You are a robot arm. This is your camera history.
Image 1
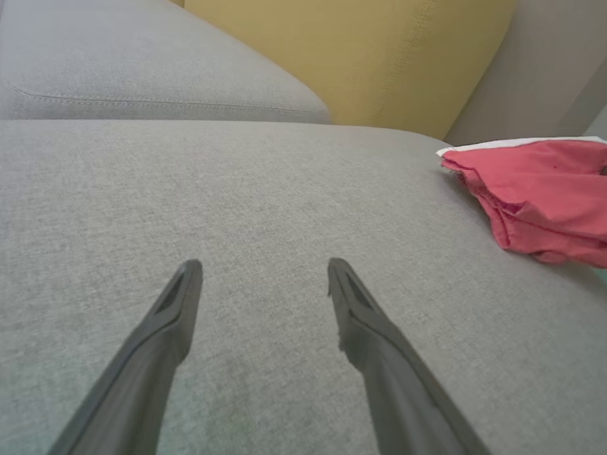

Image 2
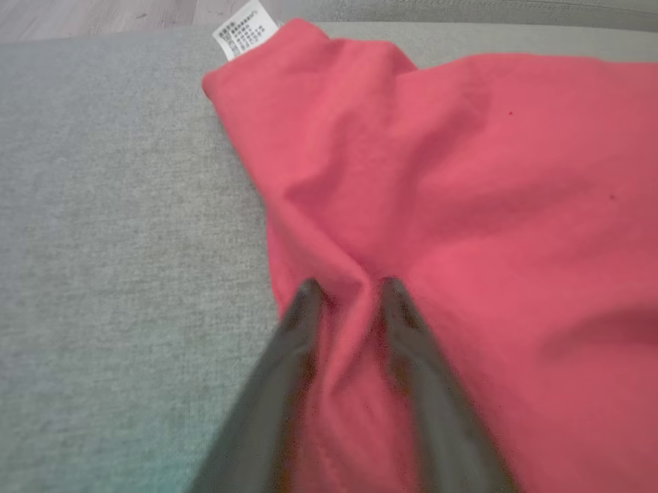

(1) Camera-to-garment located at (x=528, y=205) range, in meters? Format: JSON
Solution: {"estimate_m": 0.104}
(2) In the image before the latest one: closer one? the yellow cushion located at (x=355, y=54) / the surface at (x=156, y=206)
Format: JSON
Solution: {"estimate": "surface at (x=156, y=206)"}
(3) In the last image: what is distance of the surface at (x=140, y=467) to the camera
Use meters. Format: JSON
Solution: {"estimate_m": 0.085}
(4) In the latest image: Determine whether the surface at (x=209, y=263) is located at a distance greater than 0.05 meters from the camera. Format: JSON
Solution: {"estimate": true}
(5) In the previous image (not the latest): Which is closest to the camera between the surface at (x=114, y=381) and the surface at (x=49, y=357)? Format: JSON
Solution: {"estimate": "surface at (x=114, y=381)"}
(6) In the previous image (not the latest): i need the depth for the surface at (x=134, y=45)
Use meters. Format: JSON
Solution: {"estimate_m": 0.497}
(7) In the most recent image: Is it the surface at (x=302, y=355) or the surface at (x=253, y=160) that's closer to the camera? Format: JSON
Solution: {"estimate": "surface at (x=302, y=355)"}
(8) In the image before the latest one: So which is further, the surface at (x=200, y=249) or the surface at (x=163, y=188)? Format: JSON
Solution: {"estimate": "surface at (x=163, y=188)"}
